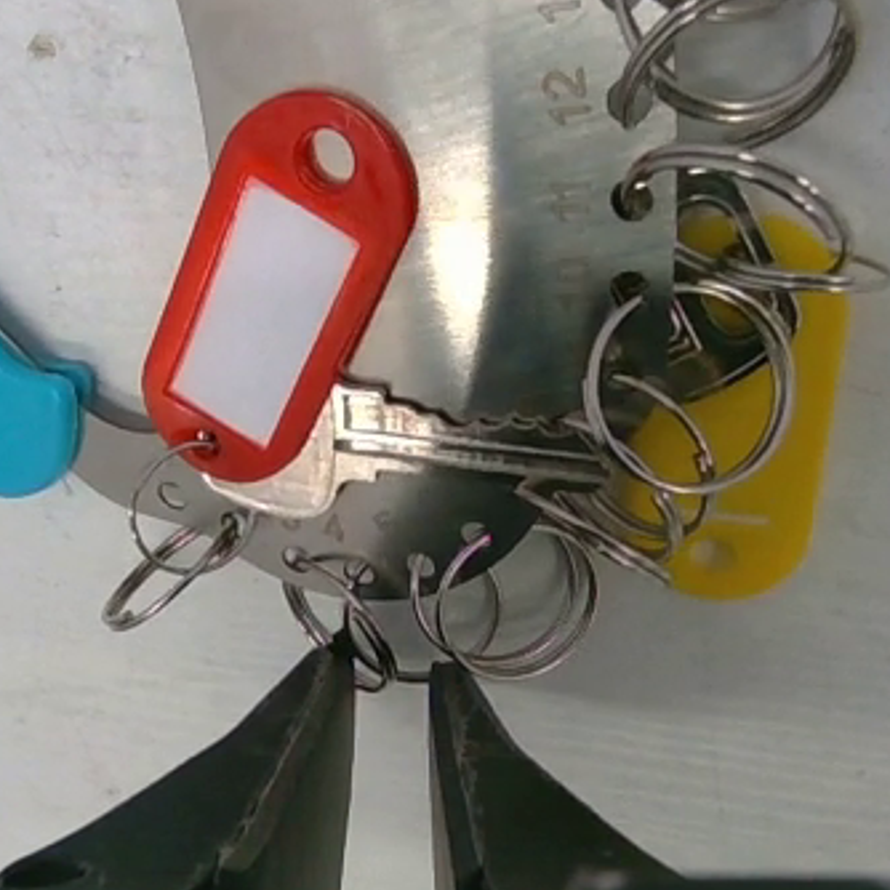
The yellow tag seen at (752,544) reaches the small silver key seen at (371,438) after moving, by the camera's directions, 1.9 inches left, 0.5 inches up and 0.1 inches back.
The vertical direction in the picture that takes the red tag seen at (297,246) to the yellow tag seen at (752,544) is down.
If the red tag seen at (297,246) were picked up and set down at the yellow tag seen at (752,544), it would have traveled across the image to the right.
